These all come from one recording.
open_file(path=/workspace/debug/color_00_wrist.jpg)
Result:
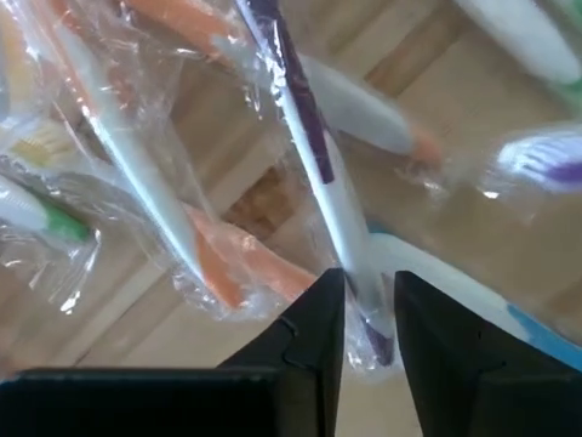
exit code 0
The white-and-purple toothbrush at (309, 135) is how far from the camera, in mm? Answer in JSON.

{"value_mm": 113}

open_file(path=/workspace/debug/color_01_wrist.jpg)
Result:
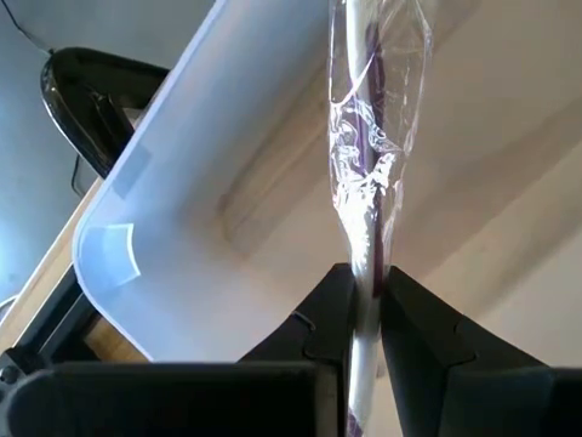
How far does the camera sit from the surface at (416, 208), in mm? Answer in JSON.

{"value_mm": 146}

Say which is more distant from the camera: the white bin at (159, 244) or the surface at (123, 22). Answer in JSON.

{"value": "surface at (123, 22)"}

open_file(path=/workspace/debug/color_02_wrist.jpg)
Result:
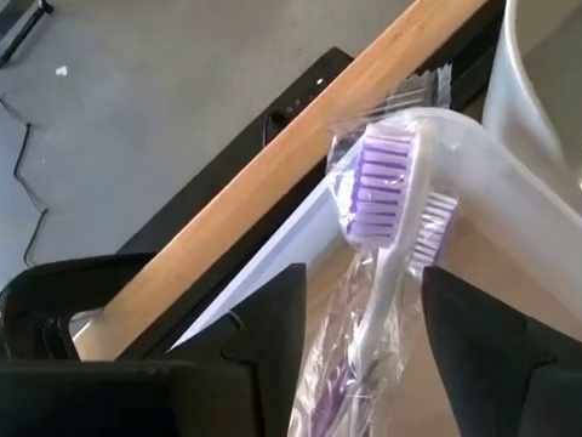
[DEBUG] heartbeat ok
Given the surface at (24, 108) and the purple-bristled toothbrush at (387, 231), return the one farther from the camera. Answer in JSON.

{"value": "surface at (24, 108)"}

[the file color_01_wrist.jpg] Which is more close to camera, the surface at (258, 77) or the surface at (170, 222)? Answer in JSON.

{"value": "surface at (258, 77)"}

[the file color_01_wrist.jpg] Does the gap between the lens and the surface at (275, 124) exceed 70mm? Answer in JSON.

{"value": true}

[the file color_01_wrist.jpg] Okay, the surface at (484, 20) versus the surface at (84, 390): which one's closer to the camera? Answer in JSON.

{"value": "surface at (84, 390)"}

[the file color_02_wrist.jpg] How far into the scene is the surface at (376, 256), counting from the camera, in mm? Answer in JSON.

{"value_mm": 94}

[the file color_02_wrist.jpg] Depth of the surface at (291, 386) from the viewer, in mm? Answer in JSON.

{"value_mm": 85}

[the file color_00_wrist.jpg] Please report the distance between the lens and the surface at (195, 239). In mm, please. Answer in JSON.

{"value_mm": 129}

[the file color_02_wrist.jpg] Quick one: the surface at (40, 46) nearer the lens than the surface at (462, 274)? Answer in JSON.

{"value": false}

